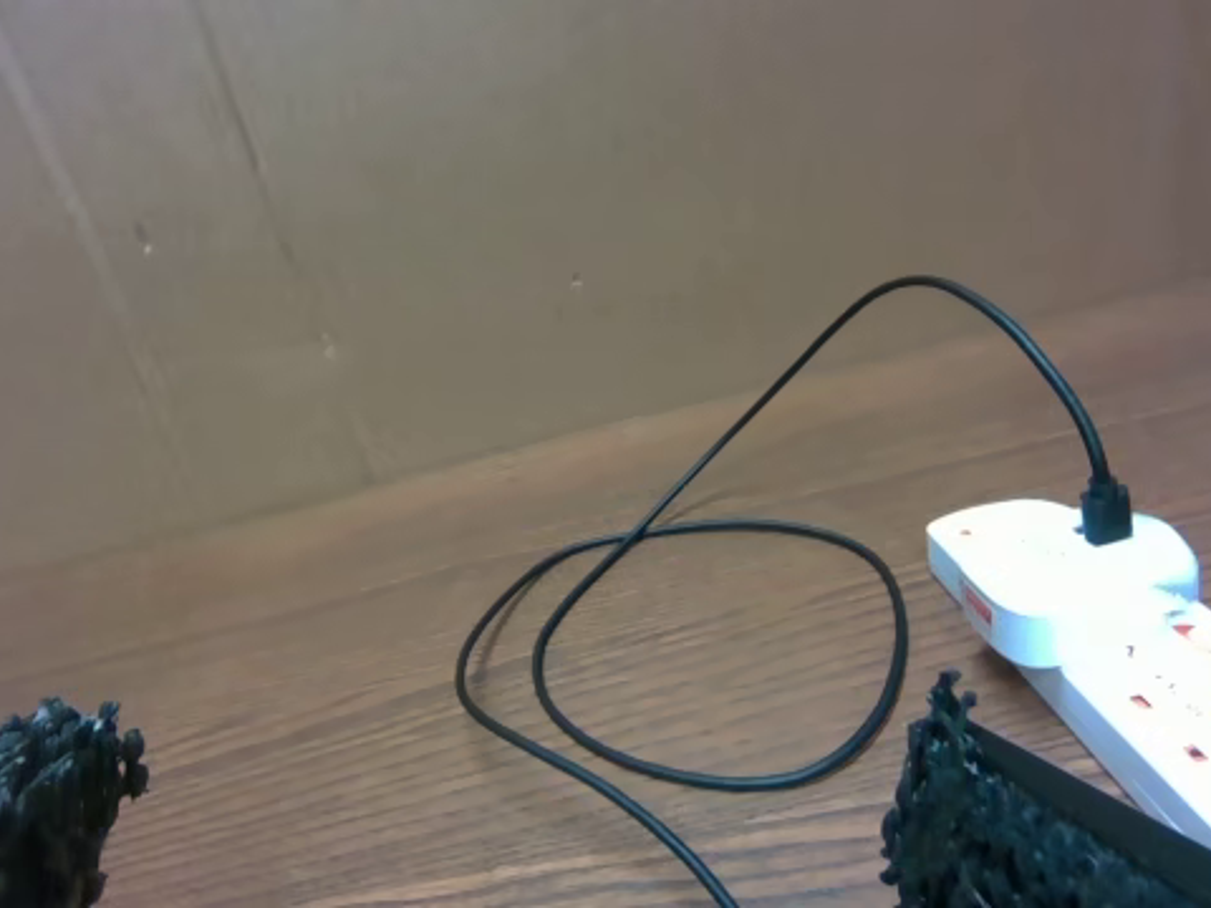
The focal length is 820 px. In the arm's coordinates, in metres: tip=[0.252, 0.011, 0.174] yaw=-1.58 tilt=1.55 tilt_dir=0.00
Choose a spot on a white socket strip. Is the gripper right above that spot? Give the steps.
White socket strip: at (1197, 717)
Where the gripper would land: below the image
Error right in the image ≈ 0.172 m
Error up in the image ≈ 0.122 m
Image right, in the arm's axes = (cos(yaw), sin(yaw)) = (cos(-1.58), sin(-1.58)) = (-0.009, -1.000)
Image up, in the arm's axes = (-sin(yaw), cos(yaw)) = (1.000, -0.009)
Move = error right × image right + error up × image up = 0.172 × (-0.009, -1.000) + 0.122 × (1.000, -0.009) = (0.120, -0.173) m
Target = tip + move = (0.252, 0.011) + (0.120, -0.173) = (0.372, -0.162) m
Length of the move = √(0.120² + (-0.173)²) = 0.211 m
Lined up (within 0.02 m)? 0.211 ≥ 0.02, so no
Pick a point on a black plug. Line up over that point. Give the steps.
Black plug: at (1108, 505)
Where the gripper would land: below the image
Error right in the image ≈ 0.196 m
Error up in the image ≈ 0.204 m
Image right, in the arm's axes = (cos(yaw), sin(yaw)) = (cos(-1.58), sin(-1.58)) = (-0.009, -1.000)
Image up, in the arm's axes = (-sin(yaw), cos(yaw)) = (1.000, -0.009)
Move = error right × image right + error up × image up = 0.196 × (-0.009, -1.000) + 0.204 × (1.000, -0.009) = (0.202, -0.198) m
Target = tip + move = (0.252, 0.011) + (0.202, -0.198) = (0.454, -0.187) m
Length of the move = √(0.202² + (-0.198)²) = 0.283 m
Already lined up (within 0.02 m)? 0.283 ≥ 0.02, so no
